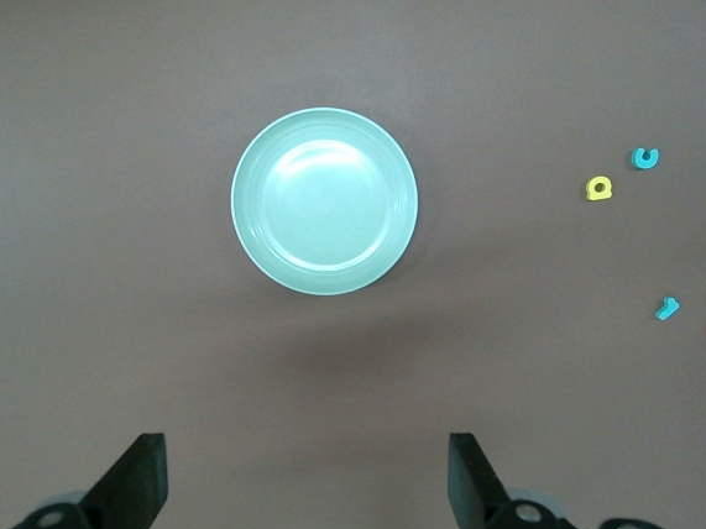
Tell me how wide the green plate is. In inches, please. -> 7.8 in.
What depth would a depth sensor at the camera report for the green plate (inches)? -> 20.6 in.
